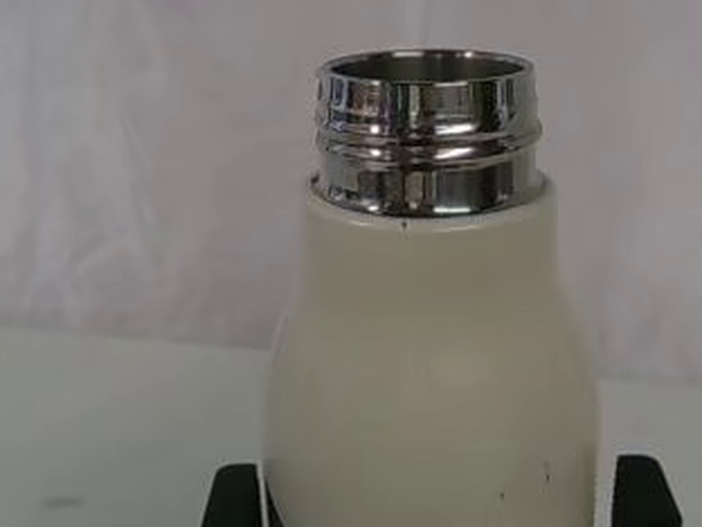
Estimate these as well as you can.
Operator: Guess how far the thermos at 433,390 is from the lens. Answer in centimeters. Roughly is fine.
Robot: 14 cm
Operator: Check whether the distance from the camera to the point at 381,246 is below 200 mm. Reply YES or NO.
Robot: YES
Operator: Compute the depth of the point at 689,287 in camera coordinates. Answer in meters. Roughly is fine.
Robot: 0.54 m
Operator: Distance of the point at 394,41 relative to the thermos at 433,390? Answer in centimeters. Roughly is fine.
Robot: 42 cm
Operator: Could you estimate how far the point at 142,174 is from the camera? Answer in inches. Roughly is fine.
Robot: 24 in
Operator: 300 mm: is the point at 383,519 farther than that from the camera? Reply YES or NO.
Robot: NO
